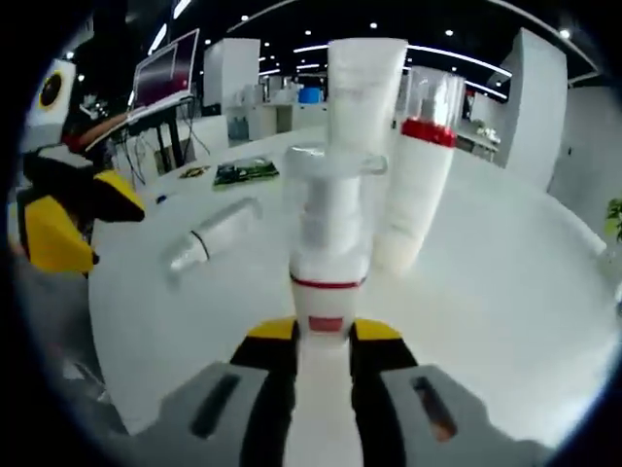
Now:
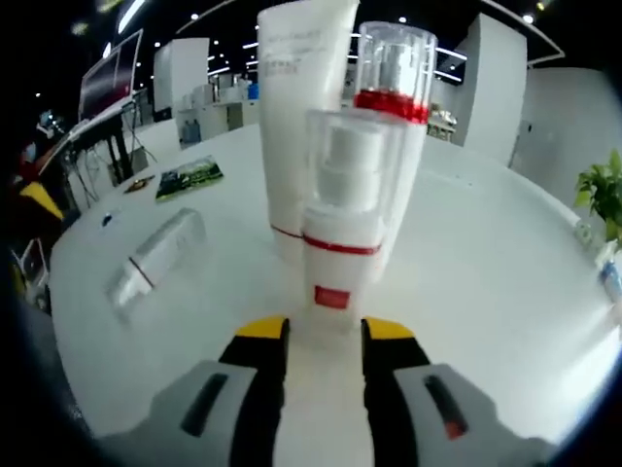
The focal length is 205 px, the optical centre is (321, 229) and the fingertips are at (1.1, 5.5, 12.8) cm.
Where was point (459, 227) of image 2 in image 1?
[485, 241]
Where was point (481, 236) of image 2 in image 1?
[504, 253]
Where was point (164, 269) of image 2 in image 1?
[223, 244]
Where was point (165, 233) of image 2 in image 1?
[227, 216]
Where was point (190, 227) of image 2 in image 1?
[251, 212]
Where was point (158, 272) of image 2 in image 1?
[217, 246]
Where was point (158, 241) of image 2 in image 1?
[221, 221]
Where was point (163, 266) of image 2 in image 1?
[223, 241]
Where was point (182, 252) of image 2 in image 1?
[240, 233]
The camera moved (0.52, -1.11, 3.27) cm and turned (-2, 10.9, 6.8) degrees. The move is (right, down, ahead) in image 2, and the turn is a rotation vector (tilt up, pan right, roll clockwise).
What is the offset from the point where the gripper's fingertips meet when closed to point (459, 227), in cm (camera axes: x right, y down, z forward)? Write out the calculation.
Same point in image 1: (485, 241)
Lens distortion: too large to triangulate
Depth by eye: about 23.4 cm
Right of the camera: about 18.8 cm
Down from the camera: about -0.3 cm
Offset = (right, down, depth) - fingertips = (18.8, -0.3, 23.4) - (1.1, 5.5, 12.8) = (17.7, -5.8, 10.6) cm
Between the fingers? no
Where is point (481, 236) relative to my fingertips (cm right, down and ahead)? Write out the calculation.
Same point in image 1: (504, 253)
Lens distortion: too large to triangulate
Depth by eye: about 22.0 cm
Right of the camera: about 22.2 cm
Down from the camera: about 1.0 cm
Offset = (right, down, depth) - fingertips = (22.2, 1.0, 22.0) - (1.1, 5.5, 12.8) = (21.1, -4.5, 9.2) cm
Between the fingers? no
